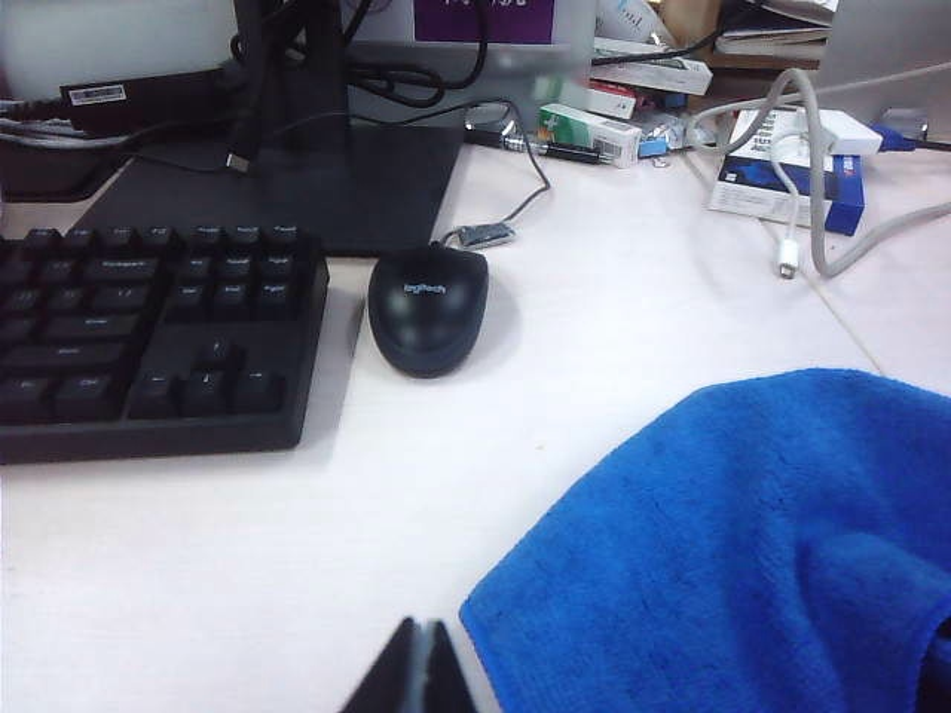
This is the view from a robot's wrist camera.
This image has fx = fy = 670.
(1) How far am I from the black computer mouse @ (428, 308), measured at the fingertips, in m? Reply in plain English.
Solution: I'd put it at 0.239 m.
